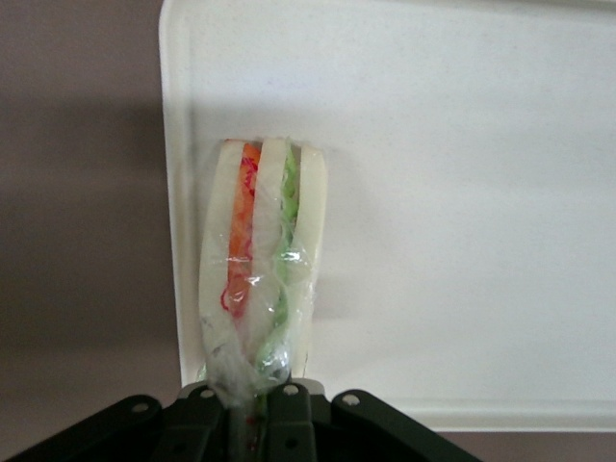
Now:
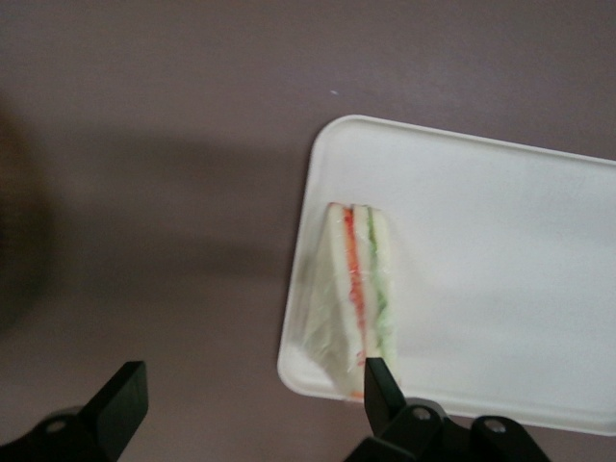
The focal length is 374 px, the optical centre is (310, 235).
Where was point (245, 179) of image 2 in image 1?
[63, 105]
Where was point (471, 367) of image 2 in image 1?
[470, 364]
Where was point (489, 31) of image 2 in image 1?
out of view
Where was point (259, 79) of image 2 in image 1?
out of view
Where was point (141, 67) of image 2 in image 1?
out of view
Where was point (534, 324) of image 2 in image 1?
[561, 295]
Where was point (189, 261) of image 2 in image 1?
[6, 255]
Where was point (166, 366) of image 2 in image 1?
[20, 412]
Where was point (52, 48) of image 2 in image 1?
out of view
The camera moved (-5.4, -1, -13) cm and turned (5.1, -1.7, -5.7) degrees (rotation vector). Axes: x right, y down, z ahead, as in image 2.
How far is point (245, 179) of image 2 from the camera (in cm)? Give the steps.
In image 1: (63, 105)
Lens distortion: small
Without the rotation = (63, 105) rotated by (-5.1, 1.7, 5.7) degrees = (97, 121)
Parallax in x = 97 - 245 = -148 px
Pixels from centre = 97 - 310 = -213 px
Depth = (focal length * move right - pixels from centre * move ahead) / parallax = (374 * (-5.4) - (-213) * (-13)) / (-148) = (-2019.6 - 2769) / (-148) = -4788.6 / (-148) = 32.4 cm
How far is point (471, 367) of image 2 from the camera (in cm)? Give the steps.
In image 1: (470, 364)
Lens distortion: small
Without the rotation = (470, 364) rotated by (-5.1, 1.7, 5.7) degrees = (474, 421)
Parallax in y = 421 - 367 = 54 px
Pixels from centre = 421 - 235 = 186 px
Depth = (focal length * move down - pixels from centre * move ahead) / parallax = (374 * (-1) - 186 * (-13)) / 54 = (-374 - (-2418)) / 54 = 2044 / 54 = 37.9 cm
